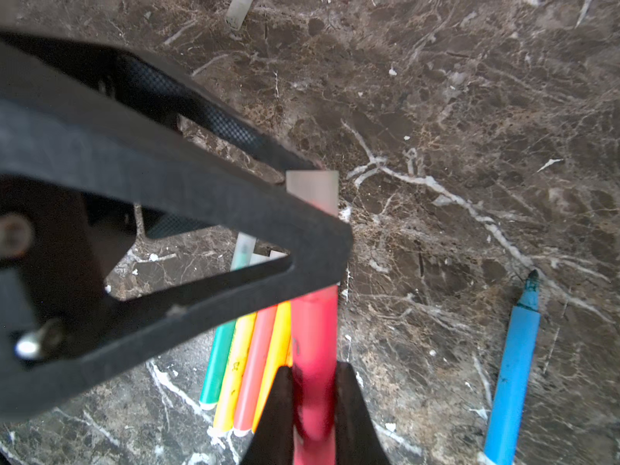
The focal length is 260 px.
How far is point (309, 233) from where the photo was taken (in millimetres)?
62

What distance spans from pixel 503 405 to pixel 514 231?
10.9 centimetres

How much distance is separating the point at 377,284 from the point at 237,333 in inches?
4.55

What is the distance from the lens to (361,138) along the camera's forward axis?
0.219m

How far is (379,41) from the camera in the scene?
0.743 feet

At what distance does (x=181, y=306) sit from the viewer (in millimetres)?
62

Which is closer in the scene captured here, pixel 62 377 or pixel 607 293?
pixel 62 377

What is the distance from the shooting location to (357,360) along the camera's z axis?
0.198 meters

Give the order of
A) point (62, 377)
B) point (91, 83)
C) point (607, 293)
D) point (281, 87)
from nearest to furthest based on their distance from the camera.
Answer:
point (62, 377), point (91, 83), point (607, 293), point (281, 87)

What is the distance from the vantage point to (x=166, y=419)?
0.745 ft

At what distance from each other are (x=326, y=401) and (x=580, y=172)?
0.759 feet

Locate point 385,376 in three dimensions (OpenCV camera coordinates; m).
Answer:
(0.056, 0.099, 0.192)

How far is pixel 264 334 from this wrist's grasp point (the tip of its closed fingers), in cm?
11.6

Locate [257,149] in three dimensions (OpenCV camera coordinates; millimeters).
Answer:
(-21, -30, 103)

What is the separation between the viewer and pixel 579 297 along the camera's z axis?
0.568ft

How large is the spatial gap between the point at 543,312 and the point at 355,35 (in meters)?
0.254

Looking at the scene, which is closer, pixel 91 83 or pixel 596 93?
pixel 91 83

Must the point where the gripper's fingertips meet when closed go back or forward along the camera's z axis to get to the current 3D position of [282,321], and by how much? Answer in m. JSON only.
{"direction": "forward", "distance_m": 0.106}

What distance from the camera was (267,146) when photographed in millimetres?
103

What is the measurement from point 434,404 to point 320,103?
0.784 ft

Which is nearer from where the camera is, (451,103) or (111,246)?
(111,246)

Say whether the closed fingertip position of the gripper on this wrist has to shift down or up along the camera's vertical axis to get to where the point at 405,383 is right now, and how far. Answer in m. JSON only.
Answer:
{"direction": "down", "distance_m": 0.052}

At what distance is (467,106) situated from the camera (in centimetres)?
20.4

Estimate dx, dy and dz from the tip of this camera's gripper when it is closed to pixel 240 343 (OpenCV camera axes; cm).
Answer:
(-5.6, 3.1, 11.0)

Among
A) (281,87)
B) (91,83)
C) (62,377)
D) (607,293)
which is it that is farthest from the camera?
(281,87)

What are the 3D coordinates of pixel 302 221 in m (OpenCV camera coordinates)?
(-0.002, -0.002, 0.060)

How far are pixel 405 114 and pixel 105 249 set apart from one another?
0.216 metres
